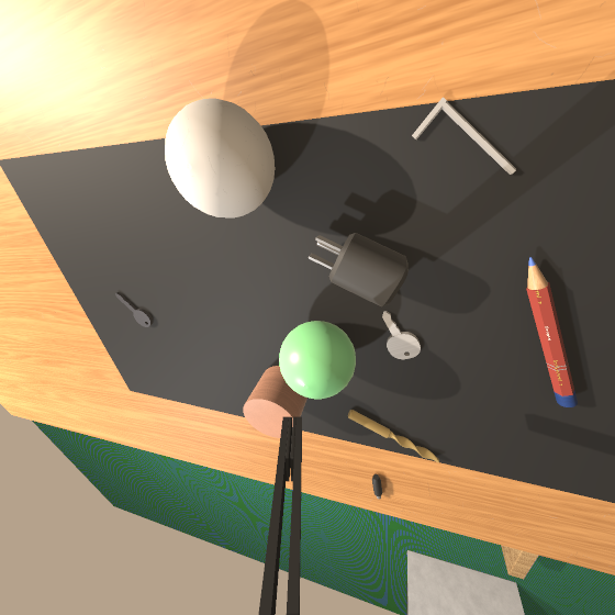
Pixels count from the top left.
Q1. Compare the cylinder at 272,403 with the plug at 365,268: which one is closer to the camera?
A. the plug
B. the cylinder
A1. A. the plug

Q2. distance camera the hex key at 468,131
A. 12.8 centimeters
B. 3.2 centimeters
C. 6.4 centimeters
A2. A. 12.8 centimeters

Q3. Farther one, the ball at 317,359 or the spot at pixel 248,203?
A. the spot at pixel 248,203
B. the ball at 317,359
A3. B. the ball at 317,359

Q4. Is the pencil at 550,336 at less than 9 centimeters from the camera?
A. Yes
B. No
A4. B. No

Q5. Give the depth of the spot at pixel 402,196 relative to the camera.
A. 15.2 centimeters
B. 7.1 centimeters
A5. A. 15.2 centimeters

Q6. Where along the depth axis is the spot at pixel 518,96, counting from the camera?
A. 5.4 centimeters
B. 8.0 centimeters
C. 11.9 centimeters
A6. C. 11.9 centimeters

